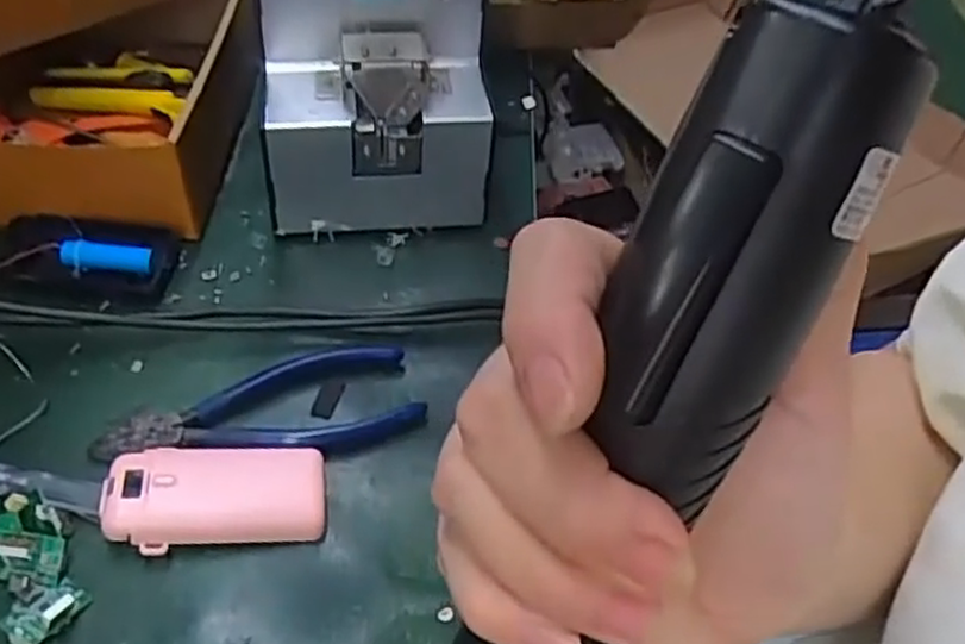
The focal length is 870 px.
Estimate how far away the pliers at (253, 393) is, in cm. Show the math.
Edges: (92, 459), (426, 404)
Physical span across the line of sight ≈ 16.6 cm
Span in the image = √((426 - 92)² + (459 - 404)²) = 338 px
Distance = focal length × physical span / span in the image = 870 × 16.6 / 338 = 42.7 cm
